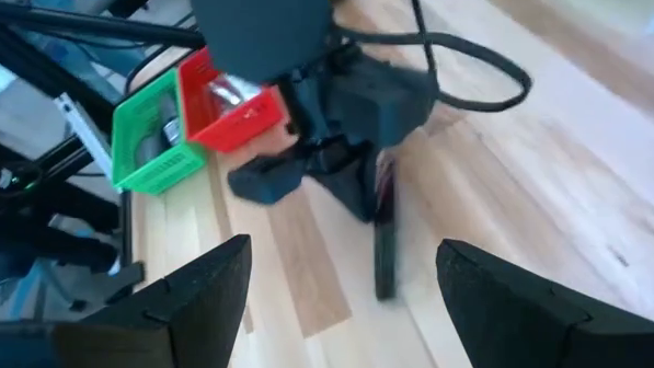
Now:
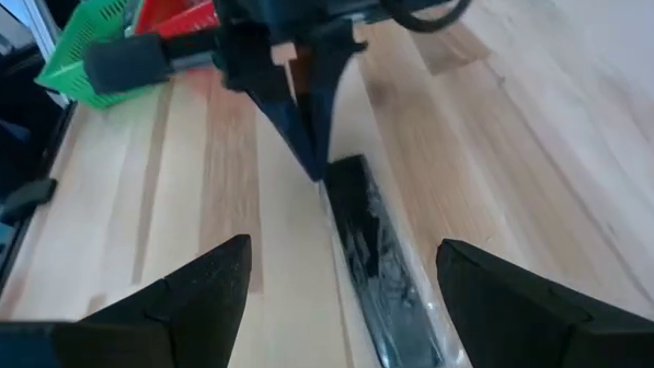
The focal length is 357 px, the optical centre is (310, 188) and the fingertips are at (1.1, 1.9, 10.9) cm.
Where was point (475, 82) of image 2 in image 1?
[462, 137]
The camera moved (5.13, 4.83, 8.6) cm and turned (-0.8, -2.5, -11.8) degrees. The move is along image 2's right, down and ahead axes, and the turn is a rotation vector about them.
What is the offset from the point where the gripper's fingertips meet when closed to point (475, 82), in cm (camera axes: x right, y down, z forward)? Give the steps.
Match in image 1: (462, 137)
Lens distortion: small
Without the rotation = (462, 137) rotated by (0.8, 2.5, 11.8) degrees = (489, 165)
Shift in y = 165 - 82 = 83 px
Pixels from centre = 165 - 188 = -23 px
Depth = (focal length · move down - pixels from centre · move ahead) / shift = (357 · 4.83 - (-23) · 8.6) / 83 = (1724.31 - (-197.8)) / 83 = 1922.11 / 83 = 23.2 cm
Right of the camera = (x - centre x) · depth / focal length = (475 - 310) · 23.2 / 357 = 10.7 cm
Down from the camera = (y - centre y) · depth / focal length = (82 - 188) · 23.2 / 357 = -6.9 cm
From the fingertips = (right, down, depth) - fingertips = (10.7, -6.9, 23.2) - (1.1, 1.9, 10.9) = (9.6, -8.8, 12.3) cm
Between the fingers? no
